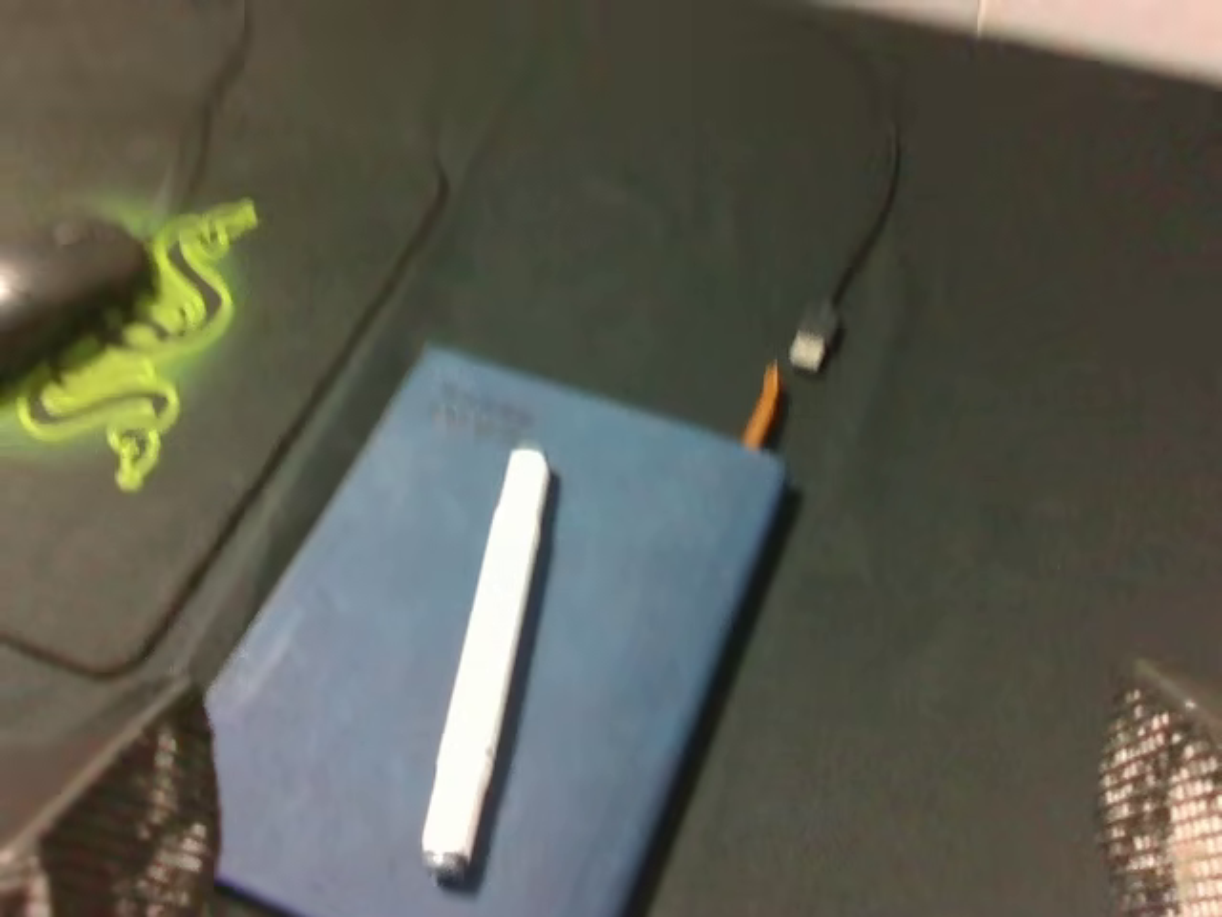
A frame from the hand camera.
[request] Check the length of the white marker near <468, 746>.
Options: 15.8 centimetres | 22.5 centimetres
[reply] 15.8 centimetres
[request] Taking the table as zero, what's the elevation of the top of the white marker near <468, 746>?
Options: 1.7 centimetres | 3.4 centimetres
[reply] 3.4 centimetres
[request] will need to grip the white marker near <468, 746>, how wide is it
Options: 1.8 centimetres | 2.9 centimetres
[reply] 1.8 centimetres
